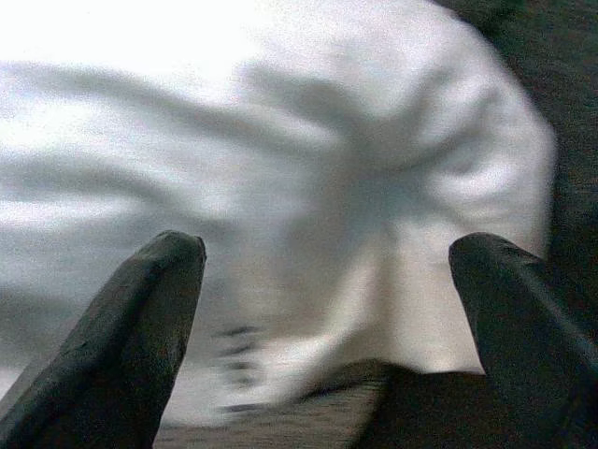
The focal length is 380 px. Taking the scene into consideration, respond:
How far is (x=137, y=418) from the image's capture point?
0.07 m

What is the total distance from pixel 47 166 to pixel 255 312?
0.10m

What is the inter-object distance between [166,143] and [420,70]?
0.10 metres

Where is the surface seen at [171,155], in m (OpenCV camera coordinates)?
(-0.043, -0.023, 0.129)

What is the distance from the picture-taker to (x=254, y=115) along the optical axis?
12.7 centimetres

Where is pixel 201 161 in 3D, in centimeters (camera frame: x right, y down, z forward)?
(-3.3, -2.1, 13.0)

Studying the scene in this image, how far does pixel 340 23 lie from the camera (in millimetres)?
137

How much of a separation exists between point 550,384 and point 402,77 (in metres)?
0.11

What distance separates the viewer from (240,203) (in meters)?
0.14

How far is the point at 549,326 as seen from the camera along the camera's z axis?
64 millimetres

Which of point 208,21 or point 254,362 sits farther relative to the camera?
point 254,362

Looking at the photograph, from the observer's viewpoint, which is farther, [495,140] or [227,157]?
[495,140]

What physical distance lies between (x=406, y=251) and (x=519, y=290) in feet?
0.34

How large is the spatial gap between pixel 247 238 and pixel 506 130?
0.11 meters

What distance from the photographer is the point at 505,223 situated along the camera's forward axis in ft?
0.52

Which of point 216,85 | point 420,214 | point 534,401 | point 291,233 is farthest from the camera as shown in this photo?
point 420,214

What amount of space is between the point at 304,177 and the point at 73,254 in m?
0.09

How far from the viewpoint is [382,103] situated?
13.7cm

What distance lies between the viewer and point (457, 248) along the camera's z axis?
0.10 meters

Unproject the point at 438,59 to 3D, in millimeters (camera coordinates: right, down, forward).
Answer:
(53, -62, 144)

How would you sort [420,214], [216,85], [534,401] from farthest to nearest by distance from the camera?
[420,214] → [216,85] → [534,401]

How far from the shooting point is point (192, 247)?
0.299ft

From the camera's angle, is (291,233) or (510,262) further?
(291,233)
